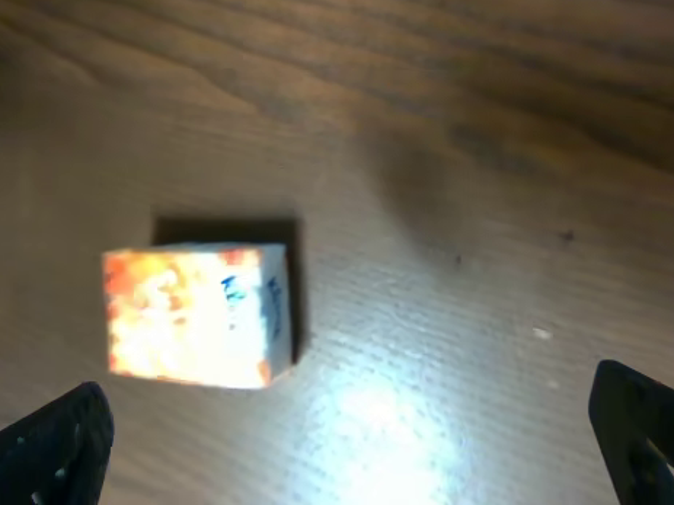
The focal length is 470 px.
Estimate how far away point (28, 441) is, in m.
0.07
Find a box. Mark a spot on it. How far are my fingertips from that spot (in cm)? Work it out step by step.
Where the fingertips would meet: at (338, 414), depth: about 9.5 cm
Box: at (200, 315), depth: about 17.5 cm
Ahead = object depth - fingertip depth = 17.5 - 9.5 = 8.0 cm
Right of the fingertips: about -5.1 cm
Down from the fingertips: about -0.7 cm
Total distance = sqrt(ahead^2 + right^2 + down^2) = sqrt(8.0^2 + (-5.1)^2 + (-0.7)^2) = 9.5 cm
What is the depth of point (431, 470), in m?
0.18
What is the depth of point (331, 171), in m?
0.19
